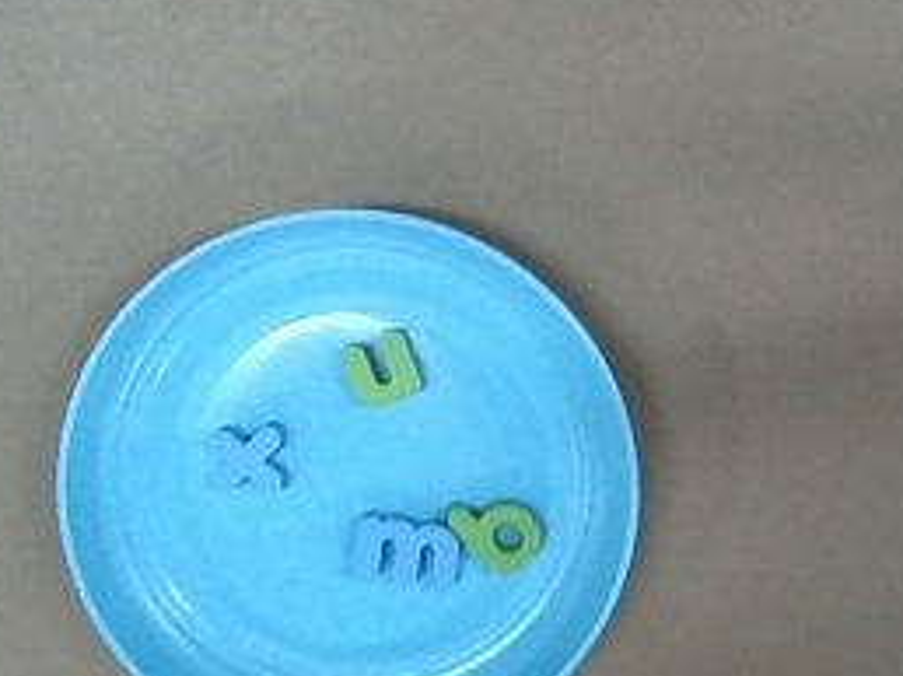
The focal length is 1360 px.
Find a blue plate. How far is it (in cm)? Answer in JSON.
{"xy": [348, 474], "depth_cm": 49.0}
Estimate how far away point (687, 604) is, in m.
0.505
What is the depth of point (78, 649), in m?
0.500
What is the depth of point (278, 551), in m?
0.492
